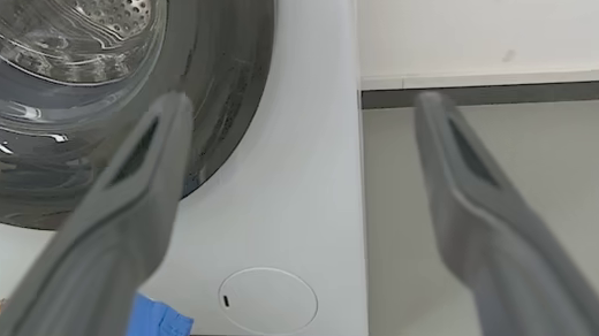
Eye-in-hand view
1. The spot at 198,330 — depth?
722 millimeters
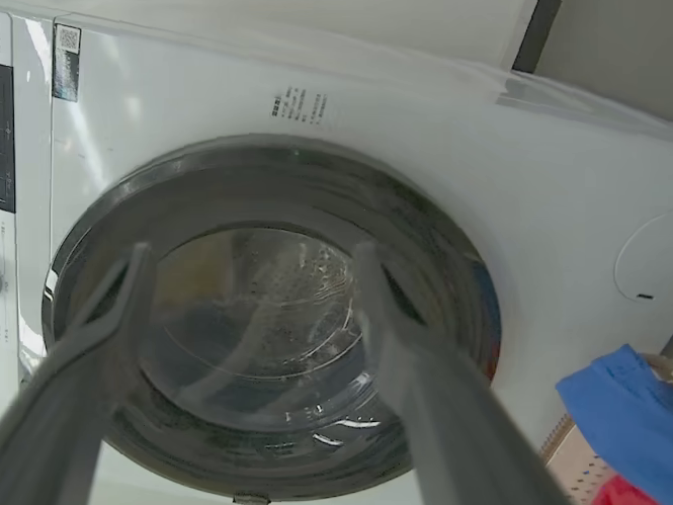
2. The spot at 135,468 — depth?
660 millimeters
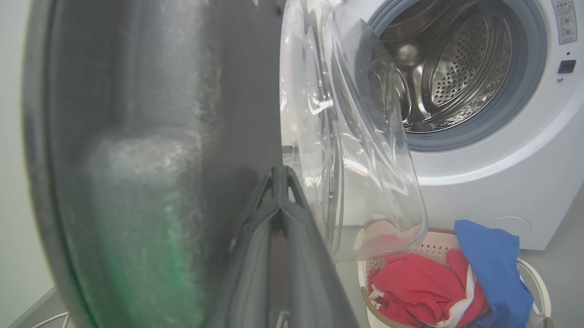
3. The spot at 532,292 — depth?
358 millimeters
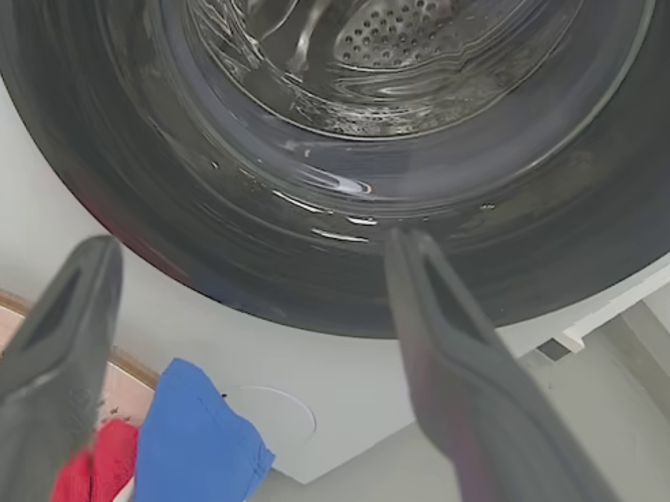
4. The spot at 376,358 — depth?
613 millimeters
